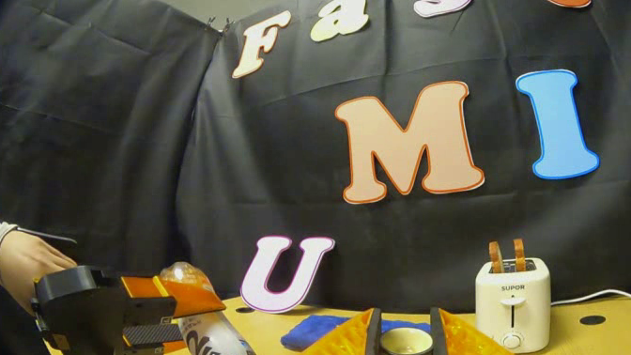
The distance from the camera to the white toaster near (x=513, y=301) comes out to 341 millimeters.
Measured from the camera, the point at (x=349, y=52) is 938 millimeters away.
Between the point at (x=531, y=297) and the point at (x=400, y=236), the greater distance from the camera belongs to the point at (x=400, y=236).
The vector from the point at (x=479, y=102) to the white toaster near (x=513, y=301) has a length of 556 millimeters.
